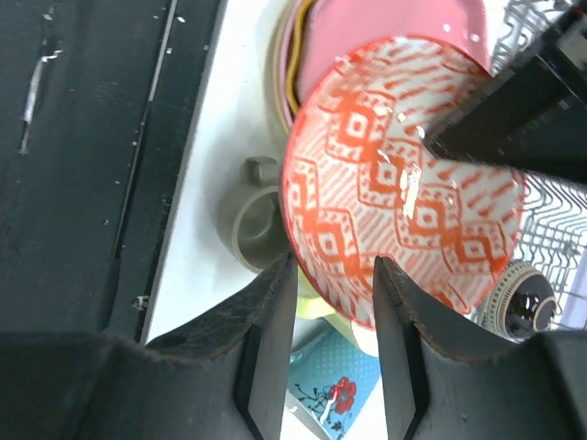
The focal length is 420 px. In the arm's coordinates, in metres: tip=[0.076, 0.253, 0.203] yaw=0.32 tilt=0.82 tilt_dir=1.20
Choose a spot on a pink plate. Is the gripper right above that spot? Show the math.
Pink plate: pixel (370, 9)
Where the gripper would land: (292, 234)
Gap right in the picture ≈ 0.130 m
Gap up in the picture ≈ 0.115 m
Picture right, in the arm's axes = (cos(yaw), sin(yaw)) = (cos(0.32), sin(0.32)) = (0.949, 0.315)
Picture up, in the arm's axes = (-sin(yaw), cos(yaw)) = (-0.315, 0.949)
Move = gap right · picture right + gap up · picture up = 0.130 · (0.949, 0.315) + 0.115 · (-0.315, 0.949) = (0.087, 0.150) m
Target = tip + move = (0.076, 0.253) + (0.087, 0.150) = (0.163, 0.403) m
Length of the move = √(0.087² + 0.150²) = 0.173 m
Lined up (within 0.02 m)? 0.173 ≥ 0.02, so no
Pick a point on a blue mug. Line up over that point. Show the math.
Blue mug: pixel (333, 371)
Where the gripper would land: (292, 234)
Gap right in the picture ≈ 0.094 m
Gap up in the picture ≈ -0.175 m
Picture right, in the arm's axes = (cos(yaw), sin(yaw)) = (cos(0.32), sin(0.32)) = (0.949, 0.315)
Picture up, in the arm's axes = (-sin(yaw), cos(yaw)) = (-0.315, 0.949)
Move = gap right · picture right + gap up · picture up = 0.094 · (0.949, 0.315) + (-0.175) · (-0.315, 0.949) = (0.144, -0.136) m
Target = tip + move = (0.076, 0.253) + (0.144, -0.136) = (0.220, 0.117) m
Length of the move = √(0.144² + (-0.136)²) = 0.198 m
Lined up already (within 0.02 m)? 0.198 ≥ 0.02, so no
